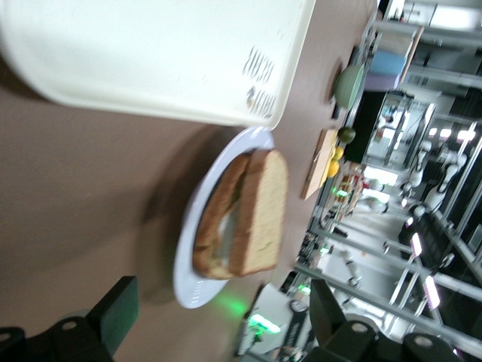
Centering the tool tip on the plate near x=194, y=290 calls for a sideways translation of 4.4 cm left.
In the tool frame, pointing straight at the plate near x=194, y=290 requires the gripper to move down.
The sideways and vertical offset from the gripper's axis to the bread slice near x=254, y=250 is 2.2 cm right and 2.1 cm down.
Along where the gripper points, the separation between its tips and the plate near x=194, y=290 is 15.5 cm.
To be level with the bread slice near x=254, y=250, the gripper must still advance 14.4 cm.
